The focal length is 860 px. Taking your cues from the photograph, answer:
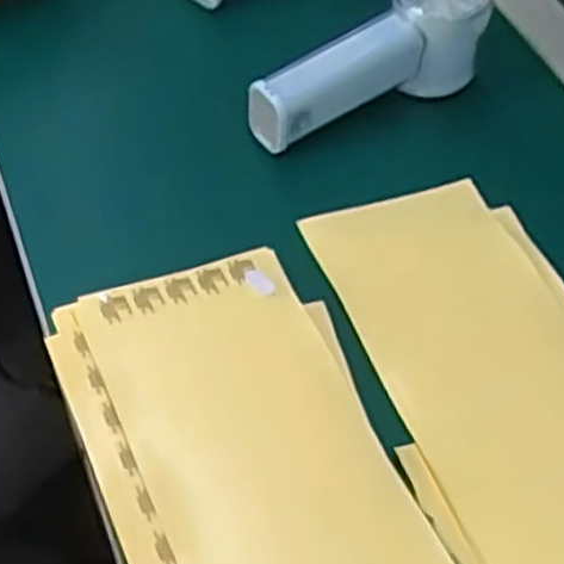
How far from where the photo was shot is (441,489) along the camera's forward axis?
0.383 metres

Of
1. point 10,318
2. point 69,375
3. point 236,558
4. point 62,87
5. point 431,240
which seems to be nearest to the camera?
point 236,558

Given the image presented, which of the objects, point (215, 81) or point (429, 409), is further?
point (215, 81)

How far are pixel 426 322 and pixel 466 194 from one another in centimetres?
9.7

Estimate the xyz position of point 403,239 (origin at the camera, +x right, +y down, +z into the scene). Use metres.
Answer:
(0.062, -0.021, 0.459)

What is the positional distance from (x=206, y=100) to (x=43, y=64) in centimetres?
12.4

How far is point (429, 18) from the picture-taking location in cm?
50.1

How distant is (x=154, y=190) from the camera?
2.264 feet

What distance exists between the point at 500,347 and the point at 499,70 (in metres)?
0.194

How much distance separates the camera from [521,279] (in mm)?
447

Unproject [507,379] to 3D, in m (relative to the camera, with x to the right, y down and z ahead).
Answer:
(0.105, 0.047, 0.416)

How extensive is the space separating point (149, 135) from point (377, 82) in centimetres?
22.1

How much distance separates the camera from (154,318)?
0.411m

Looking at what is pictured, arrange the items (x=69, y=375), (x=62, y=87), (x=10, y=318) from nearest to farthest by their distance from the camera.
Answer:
(x=69, y=375), (x=62, y=87), (x=10, y=318)

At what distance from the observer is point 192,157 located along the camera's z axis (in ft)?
2.239

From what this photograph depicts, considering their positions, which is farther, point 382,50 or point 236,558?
point 382,50

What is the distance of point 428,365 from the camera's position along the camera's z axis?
413mm

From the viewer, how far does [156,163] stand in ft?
2.232

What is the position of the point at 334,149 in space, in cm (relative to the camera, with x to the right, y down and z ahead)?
(4.0, -10.3, 70.0)

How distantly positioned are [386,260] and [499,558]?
0.156m

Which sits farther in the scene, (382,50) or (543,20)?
(543,20)

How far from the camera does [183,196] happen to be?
697 millimetres

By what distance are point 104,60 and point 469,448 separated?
0.386 metres
